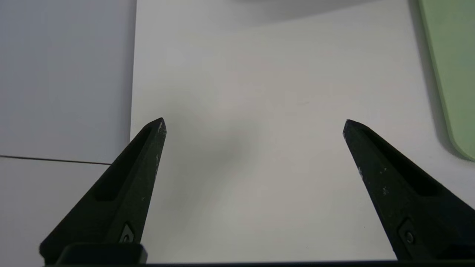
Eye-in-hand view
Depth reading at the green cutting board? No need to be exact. 11 inches
